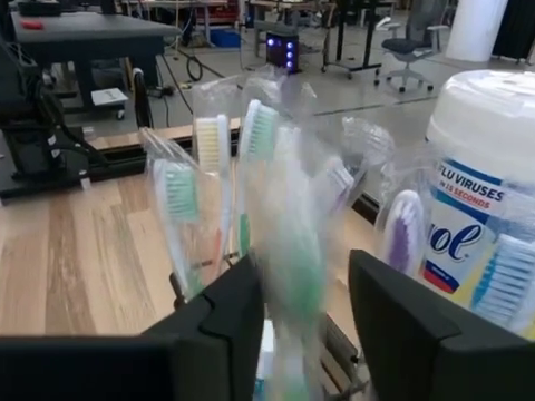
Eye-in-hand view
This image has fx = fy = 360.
Looking at this wrist-camera photo, should the end effector go up or down to be pointed right at the blue-bristled toothbrush near 507,300?
Options: up | down
down
Relative to the gripper, how far over to the left or right is the blue-bristled toothbrush near 507,300?
Options: 66 mm right | 66 mm left
66 mm right
